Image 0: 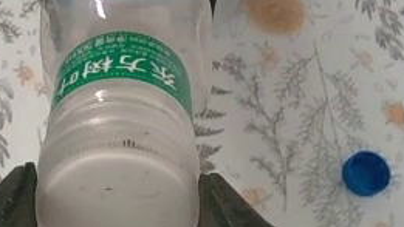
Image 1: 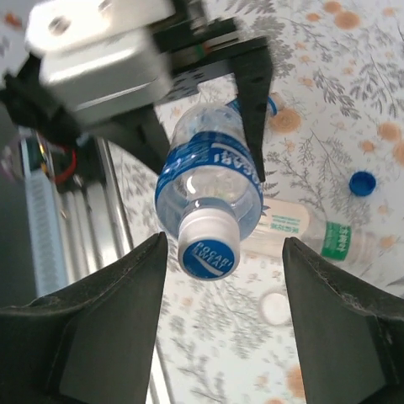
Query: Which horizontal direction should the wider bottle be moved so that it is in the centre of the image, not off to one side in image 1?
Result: Left.
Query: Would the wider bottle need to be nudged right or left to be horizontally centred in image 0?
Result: Right.
